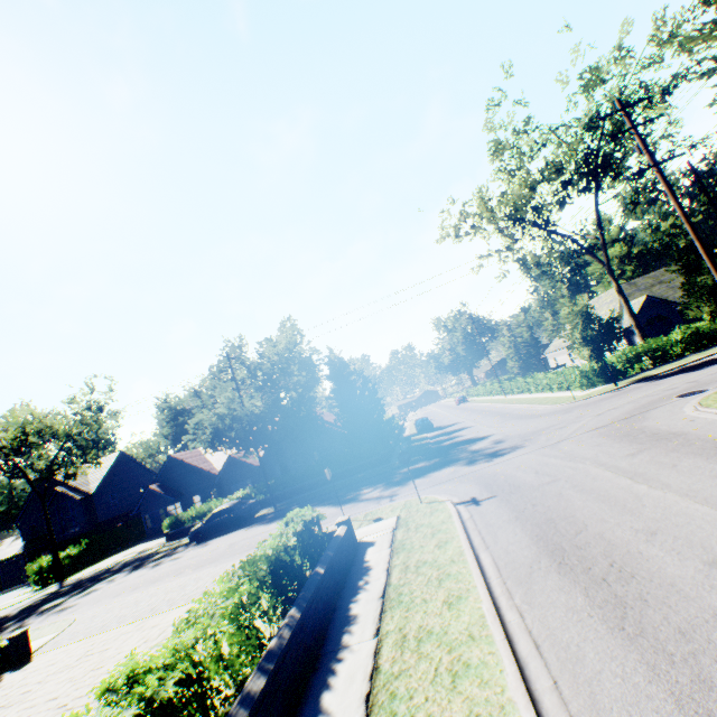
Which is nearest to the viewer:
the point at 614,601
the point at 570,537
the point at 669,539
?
the point at 614,601

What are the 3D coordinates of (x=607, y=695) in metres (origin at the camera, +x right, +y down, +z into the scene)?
(2.77, 3.74, 3.99)

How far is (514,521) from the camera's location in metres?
9.23

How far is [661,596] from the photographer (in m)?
5.05

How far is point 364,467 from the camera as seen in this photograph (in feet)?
90.5

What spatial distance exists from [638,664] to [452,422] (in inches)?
1457

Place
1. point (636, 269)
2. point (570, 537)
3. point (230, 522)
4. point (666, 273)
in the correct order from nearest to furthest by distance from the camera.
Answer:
point (570, 537), point (230, 522), point (666, 273), point (636, 269)

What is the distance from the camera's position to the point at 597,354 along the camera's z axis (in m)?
23.5

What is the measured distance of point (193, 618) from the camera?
595 cm

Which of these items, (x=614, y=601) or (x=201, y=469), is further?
(x=201, y=469)

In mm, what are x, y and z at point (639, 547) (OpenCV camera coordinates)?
(4938, 3322, 6309)

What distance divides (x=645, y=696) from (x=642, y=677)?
0.82 feet

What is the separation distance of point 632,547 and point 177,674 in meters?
7.50

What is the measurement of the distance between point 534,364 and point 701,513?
77.3 m

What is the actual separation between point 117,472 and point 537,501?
171 ft

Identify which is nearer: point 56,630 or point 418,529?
point 418,529

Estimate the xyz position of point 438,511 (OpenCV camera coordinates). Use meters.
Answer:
(2.65, 5.06, 11.87)

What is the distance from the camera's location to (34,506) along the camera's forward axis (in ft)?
140

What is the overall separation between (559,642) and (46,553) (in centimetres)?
6017

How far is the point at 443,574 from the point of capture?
771 centimetres

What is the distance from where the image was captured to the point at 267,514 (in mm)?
24812

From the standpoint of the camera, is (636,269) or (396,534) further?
(636,269)

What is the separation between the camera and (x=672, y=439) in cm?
1071
